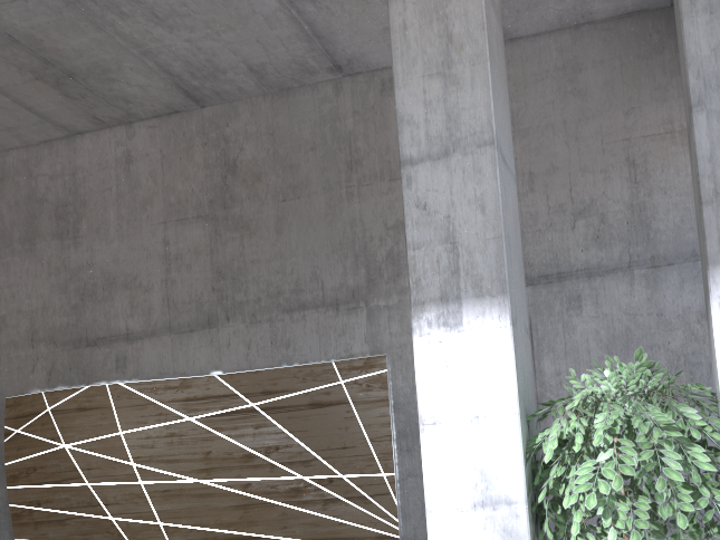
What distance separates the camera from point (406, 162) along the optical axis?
4.17 m

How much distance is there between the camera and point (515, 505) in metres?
3.72

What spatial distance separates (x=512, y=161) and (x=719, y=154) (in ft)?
3.19

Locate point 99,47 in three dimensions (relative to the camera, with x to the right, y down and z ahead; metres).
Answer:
(-1.89, -1.59, 7.43)

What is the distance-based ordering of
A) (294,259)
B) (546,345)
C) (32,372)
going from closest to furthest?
(546,345) → (294,259) → (32,372)

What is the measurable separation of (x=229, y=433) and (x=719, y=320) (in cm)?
488

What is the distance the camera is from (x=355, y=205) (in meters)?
7.93

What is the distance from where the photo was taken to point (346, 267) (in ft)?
25.7

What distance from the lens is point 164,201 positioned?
848cm

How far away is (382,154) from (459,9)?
146 inches

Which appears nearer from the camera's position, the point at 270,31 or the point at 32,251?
the point at 270,31

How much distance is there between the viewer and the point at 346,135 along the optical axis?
808 centimetres

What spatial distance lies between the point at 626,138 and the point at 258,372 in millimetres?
3298

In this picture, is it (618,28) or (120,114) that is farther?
(120,114)

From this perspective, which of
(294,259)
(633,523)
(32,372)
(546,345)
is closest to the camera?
(633,523)

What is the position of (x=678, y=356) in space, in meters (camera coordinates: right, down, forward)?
(2.24, 0.61, 6.91)

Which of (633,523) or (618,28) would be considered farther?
(618,28)

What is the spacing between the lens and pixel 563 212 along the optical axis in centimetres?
740

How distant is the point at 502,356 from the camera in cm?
386

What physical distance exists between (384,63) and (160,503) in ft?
12.9

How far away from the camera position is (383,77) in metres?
8.09

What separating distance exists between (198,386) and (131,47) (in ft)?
8.57

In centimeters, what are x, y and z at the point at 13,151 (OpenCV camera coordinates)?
(-313, -106, 909)
